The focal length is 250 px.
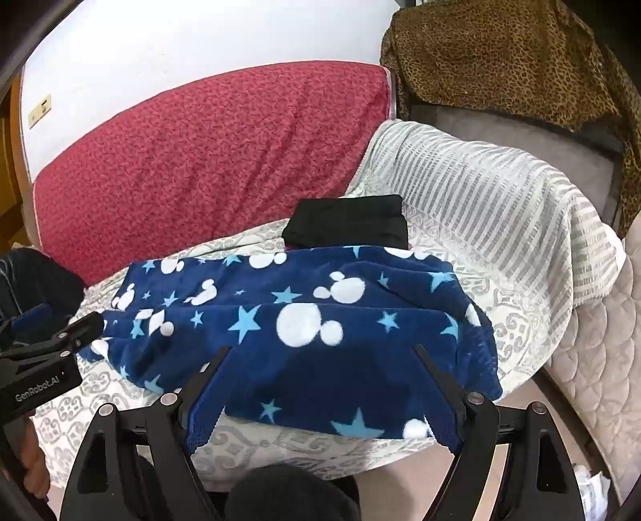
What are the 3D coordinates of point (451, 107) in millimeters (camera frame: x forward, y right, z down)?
(702, 524, -691)

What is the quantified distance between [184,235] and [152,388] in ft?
1.553

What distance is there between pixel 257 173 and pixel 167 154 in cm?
27.2

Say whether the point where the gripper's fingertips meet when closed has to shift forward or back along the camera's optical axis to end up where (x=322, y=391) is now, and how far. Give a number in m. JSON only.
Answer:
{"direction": "forward", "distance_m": 0.134}

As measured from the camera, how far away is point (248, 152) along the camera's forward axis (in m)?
0.579

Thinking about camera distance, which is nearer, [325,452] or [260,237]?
[325,452]

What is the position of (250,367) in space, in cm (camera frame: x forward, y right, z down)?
(29.7, -9.1, 11.3)

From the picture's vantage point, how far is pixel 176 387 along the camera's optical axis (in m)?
0.281

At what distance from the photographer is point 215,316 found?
0.359 metres

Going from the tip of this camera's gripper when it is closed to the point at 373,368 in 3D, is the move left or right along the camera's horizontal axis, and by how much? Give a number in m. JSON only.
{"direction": "right", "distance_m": 0.062}

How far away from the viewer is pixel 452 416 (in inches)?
2.43

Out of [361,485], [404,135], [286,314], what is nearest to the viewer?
[286,314]

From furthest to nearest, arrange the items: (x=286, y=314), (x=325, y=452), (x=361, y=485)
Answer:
1. (x=361, y=485)
2. (x=286, y=314)
3. (x=325, y=452)

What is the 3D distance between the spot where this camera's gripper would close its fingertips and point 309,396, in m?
0.163

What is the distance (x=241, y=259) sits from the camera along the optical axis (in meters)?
0.550

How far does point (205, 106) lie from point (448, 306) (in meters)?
0.735

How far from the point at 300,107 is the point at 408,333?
0.643 m

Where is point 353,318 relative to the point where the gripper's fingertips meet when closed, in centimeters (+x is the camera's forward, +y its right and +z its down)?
(18.4, 4.1, 1.3)

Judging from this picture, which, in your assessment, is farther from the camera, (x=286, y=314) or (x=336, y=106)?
(x=336, y=106)

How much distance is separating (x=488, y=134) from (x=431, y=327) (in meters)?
0.793

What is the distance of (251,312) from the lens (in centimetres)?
34.7

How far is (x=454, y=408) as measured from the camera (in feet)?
0.207

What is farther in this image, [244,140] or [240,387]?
[244,140]

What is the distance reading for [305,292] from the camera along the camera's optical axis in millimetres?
436

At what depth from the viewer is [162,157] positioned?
1.683 feet

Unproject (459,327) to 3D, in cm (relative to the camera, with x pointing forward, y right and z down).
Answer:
(28.8, 18.5, 6.3)

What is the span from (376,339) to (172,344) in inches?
12.94
